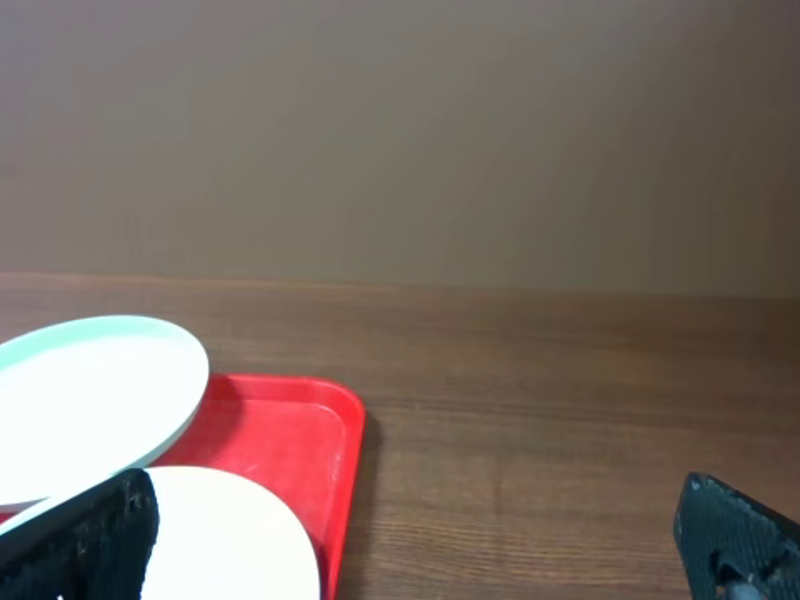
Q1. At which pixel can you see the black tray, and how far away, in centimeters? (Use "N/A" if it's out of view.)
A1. N/A

